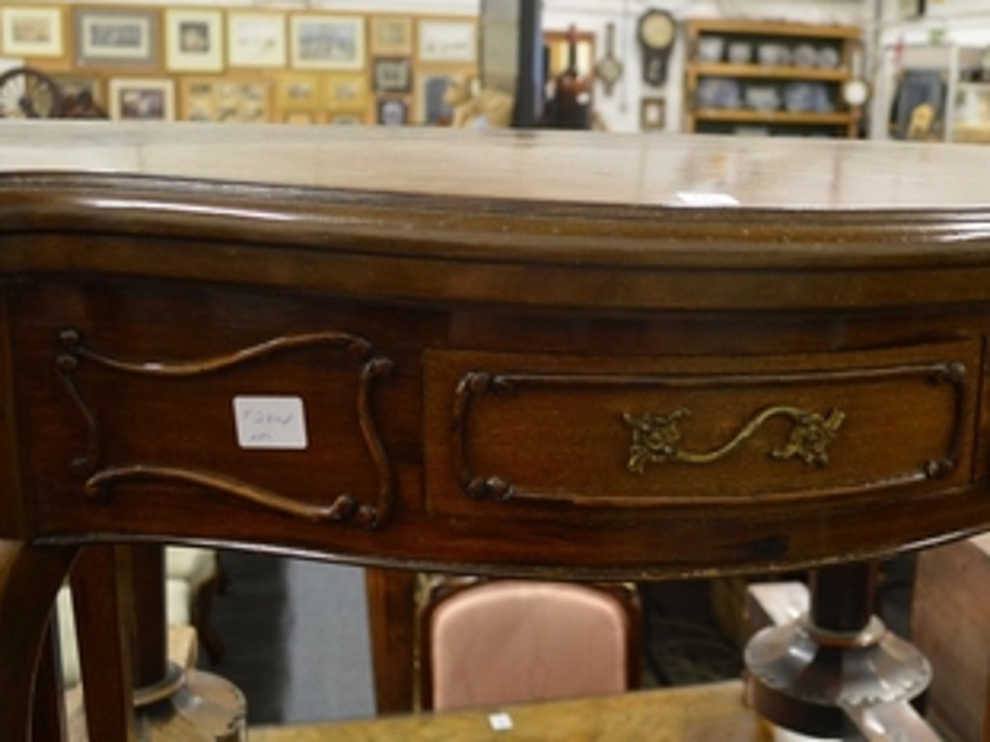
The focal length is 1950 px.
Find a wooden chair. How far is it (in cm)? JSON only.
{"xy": [526, 641], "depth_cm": 399.3}
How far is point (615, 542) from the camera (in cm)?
242.7
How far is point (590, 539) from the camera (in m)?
2.424
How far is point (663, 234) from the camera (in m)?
2.332
